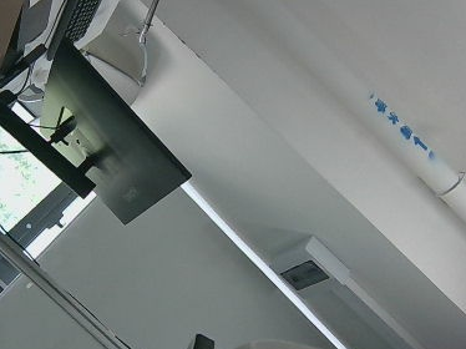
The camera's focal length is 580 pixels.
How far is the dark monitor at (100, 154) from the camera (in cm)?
116.8
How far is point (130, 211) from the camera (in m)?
1.280
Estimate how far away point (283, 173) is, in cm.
247.8
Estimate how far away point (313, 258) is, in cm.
255.8
